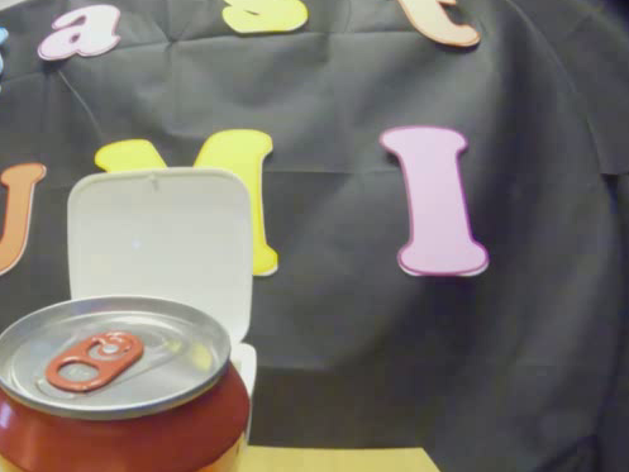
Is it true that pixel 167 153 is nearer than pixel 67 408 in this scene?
No

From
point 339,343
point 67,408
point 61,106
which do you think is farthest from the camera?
point 61,106

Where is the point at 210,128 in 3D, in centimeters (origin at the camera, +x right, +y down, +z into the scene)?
(-18.0, -23.8, 74.4)

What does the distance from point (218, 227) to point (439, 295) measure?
0.449 meters

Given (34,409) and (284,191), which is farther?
(284,191)

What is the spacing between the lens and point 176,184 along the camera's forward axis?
385 millimetres

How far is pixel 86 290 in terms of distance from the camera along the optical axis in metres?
0.365

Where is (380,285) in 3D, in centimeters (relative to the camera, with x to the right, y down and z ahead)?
(11.5, 8.8, 68.8)

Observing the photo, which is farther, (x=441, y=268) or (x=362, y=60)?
(x=362, y=60)

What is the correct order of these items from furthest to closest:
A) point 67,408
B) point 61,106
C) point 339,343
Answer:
point 61,106, point 339,343, point 67,408

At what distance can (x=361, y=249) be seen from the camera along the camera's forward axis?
69.8cm

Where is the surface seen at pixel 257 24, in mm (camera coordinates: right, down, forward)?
(-60, -537, 796)

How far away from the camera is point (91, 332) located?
0.083 meters

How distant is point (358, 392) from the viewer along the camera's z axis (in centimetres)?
67.0

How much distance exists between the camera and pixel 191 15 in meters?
0.800

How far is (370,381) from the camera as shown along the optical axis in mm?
671

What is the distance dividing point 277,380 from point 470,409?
38.4 centimetres

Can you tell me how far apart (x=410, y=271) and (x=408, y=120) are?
0.315m

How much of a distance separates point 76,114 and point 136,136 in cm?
17.1

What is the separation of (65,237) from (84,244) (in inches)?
16.41

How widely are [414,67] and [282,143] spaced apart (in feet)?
1.163

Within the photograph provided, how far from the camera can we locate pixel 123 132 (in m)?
0.741

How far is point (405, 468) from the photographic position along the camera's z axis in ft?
1.962
